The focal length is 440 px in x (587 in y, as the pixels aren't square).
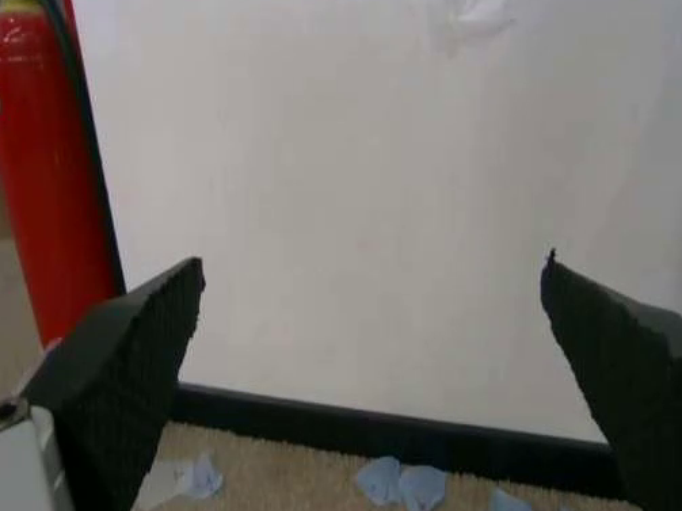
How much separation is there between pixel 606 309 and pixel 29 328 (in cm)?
106.0

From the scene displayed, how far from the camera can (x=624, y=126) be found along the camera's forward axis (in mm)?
391

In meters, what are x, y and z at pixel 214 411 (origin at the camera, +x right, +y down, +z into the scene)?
(-0.172, 0.160, 0.593)

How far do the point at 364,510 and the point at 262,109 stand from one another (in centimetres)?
34.6

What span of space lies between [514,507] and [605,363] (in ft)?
1.39

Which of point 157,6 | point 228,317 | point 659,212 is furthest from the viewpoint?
point 228,317

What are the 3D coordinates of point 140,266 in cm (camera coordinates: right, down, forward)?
(-26.3, 1.1, 57.2)

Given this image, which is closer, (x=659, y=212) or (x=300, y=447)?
(x=659, y=212)

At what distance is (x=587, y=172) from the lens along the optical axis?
1.338 ft

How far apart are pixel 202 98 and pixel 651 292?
0.48 metres

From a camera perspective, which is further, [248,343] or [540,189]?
[248,343]

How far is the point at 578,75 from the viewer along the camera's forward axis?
0.39 metres

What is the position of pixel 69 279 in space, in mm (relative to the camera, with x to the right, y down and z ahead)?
(-359, 24, 574)

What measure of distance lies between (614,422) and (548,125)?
35.5 cm

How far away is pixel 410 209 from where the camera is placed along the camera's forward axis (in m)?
0.46

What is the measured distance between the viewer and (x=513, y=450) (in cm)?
48.7

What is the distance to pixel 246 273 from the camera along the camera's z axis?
53.2 centimetres

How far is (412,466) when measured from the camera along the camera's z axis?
1.690 feet

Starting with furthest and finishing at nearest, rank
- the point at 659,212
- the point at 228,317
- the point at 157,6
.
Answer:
the point at 228,317
the point at 157,6
the point at 659,212

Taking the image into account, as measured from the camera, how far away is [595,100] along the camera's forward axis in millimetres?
393

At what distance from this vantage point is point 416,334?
19.38 inches

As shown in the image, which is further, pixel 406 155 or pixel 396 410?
pixel 396 410

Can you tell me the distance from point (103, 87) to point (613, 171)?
1.789 ft
